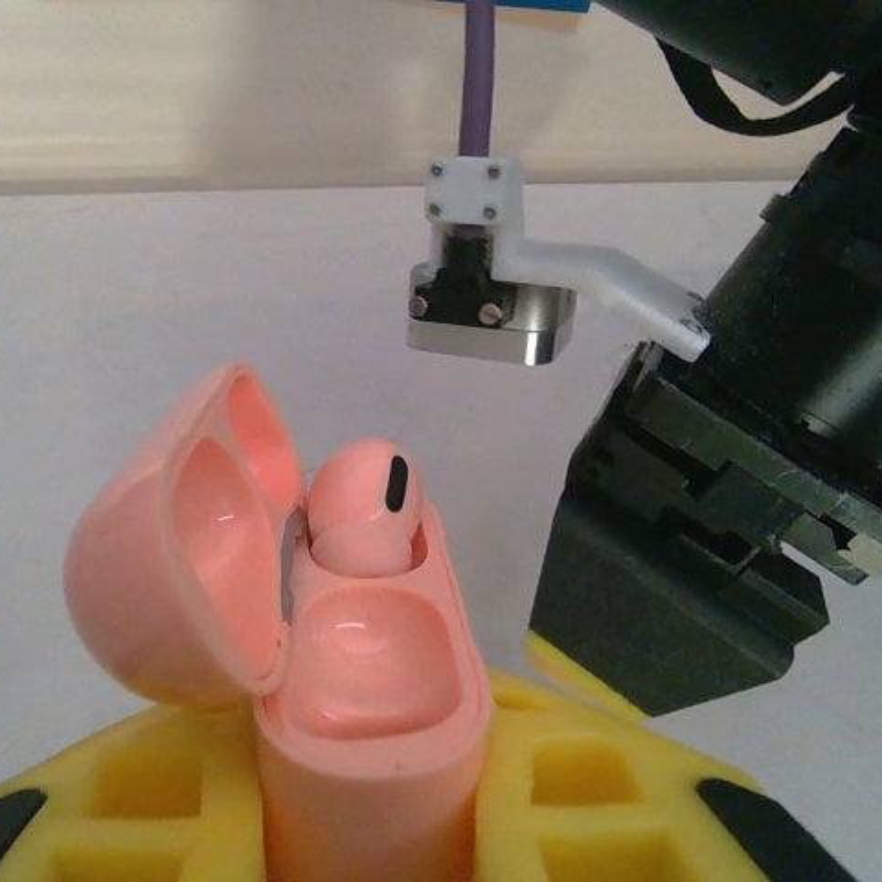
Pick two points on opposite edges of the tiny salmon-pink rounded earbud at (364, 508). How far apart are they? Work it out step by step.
Actual size ≈ 1.4 cm
Edge pixels: (307, 508), (419, 508)
Apparent size = 419 − 307 = 112 px
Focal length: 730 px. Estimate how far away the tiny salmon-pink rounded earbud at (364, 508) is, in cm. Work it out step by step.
Distance from the camera = focal length × actual size ÷ apparent size = 730 × 1.4 ÷ 112 = 9.1 cm
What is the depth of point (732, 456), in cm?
14.1
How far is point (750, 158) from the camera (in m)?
0.743
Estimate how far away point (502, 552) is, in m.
0.318
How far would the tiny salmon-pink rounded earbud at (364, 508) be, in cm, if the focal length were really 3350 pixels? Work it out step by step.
Distance from the camera = focal length × actual size ÷ apparent size = 3350 × 1.4 ÷ 112 = 41.9 cm
